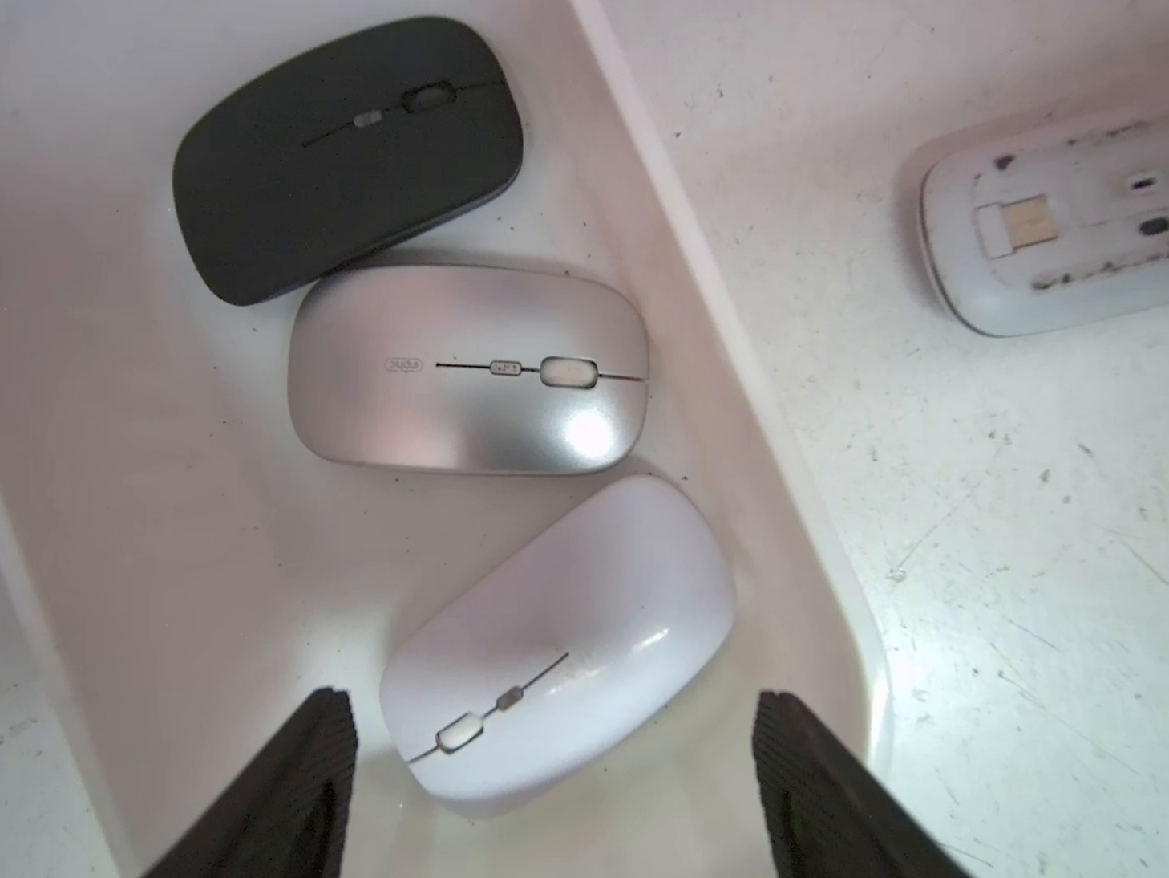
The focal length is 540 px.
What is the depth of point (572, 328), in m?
0.154
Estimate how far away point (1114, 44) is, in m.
0.175
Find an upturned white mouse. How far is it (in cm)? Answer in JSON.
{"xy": [1134, 221], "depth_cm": 14.9}
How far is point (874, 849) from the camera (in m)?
0.065
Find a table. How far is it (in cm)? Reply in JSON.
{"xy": [1049, 614], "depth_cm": 17.0}
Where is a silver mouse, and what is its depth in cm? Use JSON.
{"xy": [467, 371], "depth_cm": 15.3}
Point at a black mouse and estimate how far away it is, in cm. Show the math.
Location: (349, 156)
Edges: (179, 223), (506, 79)
Apparent size = √((506 - 179)² + (223 - 79)²) = 357 px
Real size ≈ 10.9 cm
Distance = focal length × real size / apparent size = 540 × 10.9 / 357 = 16.5 cm
